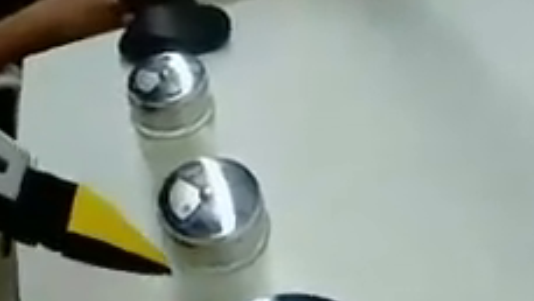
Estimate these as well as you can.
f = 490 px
Question: The shiny steel cap near (169, 82) would linger in the frame longest under a pan in which direction, right or left? Answer in JSON.
Answer: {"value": "left"}

Question: If the camera were focused on the shiny steel cap near (169, 82), would switching to the black mouse mean focusing nearer? Answer in JSON.
Answer: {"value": "no"}

Question: After a pan to centre the shiny steel cap near (169, 82) that goes twice as far as needed, on which side of centre does the shiny steel cap near (169, 82) end up, right or left? Answer in JSON.
Answer: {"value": "right"}

Question: A rope from the camera is just long enough to reach the black mouse. Would it reach the shiny steel cap near (169, 82) too? Answer in JSON.
Answer: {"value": "yes"}

